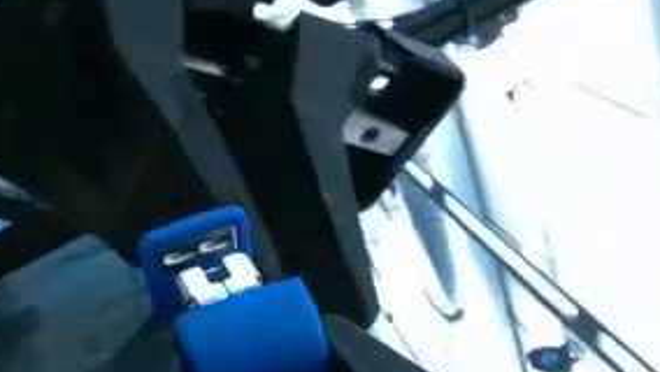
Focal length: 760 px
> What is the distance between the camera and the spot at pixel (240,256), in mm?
About 105 millimeters from the camera.
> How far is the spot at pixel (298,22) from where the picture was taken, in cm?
18.1 centimeters from the camera.
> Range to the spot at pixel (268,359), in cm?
I'd say 9.1 centimeters.
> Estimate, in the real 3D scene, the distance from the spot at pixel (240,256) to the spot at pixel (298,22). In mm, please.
Around 90 millimeters.
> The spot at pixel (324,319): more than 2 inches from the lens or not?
Yes.
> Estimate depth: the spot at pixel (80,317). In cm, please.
Estimated at 216.8 centimeters.
